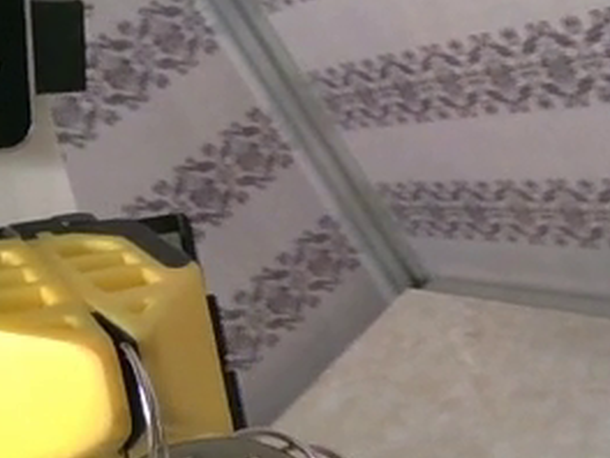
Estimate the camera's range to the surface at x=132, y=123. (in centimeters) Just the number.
83.7
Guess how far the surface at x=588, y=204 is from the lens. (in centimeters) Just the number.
69.2
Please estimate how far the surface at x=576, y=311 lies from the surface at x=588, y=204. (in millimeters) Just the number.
95
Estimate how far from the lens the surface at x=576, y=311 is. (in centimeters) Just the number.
73.3
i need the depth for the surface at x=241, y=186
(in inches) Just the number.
35.1
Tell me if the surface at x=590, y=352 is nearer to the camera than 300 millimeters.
No.
